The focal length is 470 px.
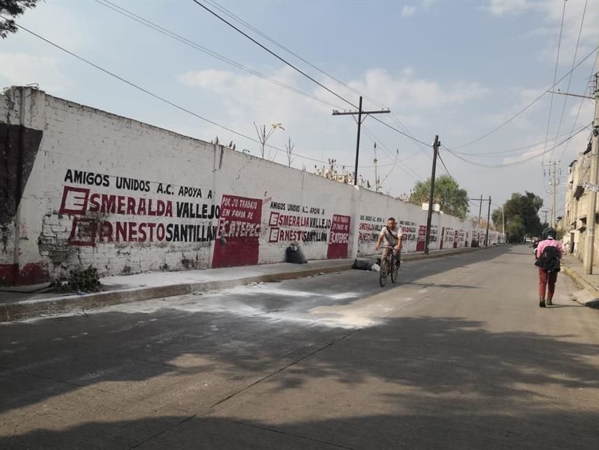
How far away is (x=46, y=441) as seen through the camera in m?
3.11

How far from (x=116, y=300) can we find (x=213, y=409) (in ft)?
16.7

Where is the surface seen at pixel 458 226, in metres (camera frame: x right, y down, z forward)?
(19.81, 0.22, 59.23)

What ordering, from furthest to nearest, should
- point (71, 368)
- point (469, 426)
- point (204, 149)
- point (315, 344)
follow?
point (204, 149), point (315, 344), point (71, 368), point (469, 426)

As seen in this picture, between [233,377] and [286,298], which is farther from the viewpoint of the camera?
[286,298]

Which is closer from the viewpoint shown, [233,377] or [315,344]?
[233,377]

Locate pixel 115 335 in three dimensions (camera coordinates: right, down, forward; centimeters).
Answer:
(-237, 142, 605)

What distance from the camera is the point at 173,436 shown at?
3.29m

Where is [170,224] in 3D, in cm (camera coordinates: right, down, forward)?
(-326, -1, 1185)

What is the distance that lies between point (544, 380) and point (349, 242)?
18989mm

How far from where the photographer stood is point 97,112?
977 centimetres

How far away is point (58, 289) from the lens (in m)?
7.92

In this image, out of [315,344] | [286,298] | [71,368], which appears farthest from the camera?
[286,298]

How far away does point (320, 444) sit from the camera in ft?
10.8

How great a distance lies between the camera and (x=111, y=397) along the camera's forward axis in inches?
154

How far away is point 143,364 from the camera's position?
4.86 meters

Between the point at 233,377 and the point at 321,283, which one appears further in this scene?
the point at 321,283

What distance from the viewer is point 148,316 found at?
24.1ft

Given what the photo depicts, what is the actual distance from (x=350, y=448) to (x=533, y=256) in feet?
147

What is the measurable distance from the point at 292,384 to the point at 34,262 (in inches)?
249

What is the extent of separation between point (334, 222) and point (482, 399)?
18.0 meters

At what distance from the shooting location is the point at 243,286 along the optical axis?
11.7 meters

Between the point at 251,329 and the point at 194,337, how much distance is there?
3.14 feet
